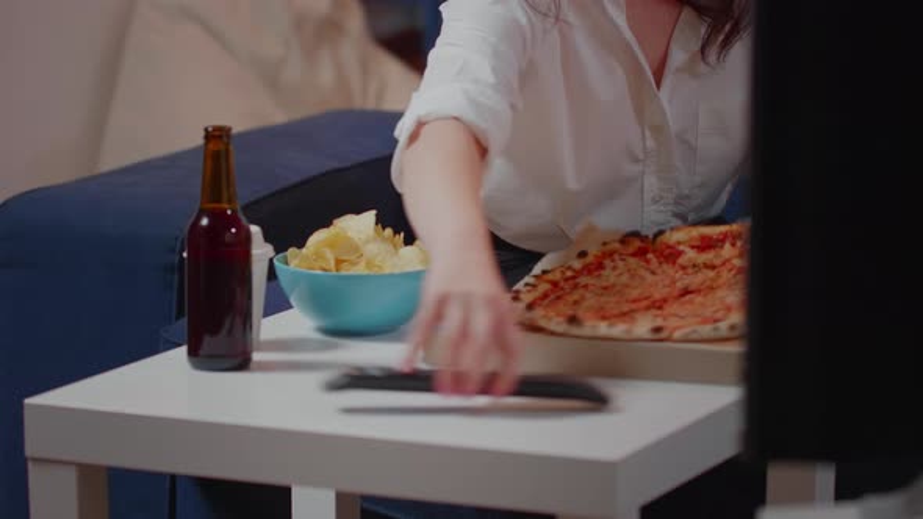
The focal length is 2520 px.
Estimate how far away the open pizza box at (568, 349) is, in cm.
233.5
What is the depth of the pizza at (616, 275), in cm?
251.7
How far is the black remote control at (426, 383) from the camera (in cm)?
226.5
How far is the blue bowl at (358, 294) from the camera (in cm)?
253.5
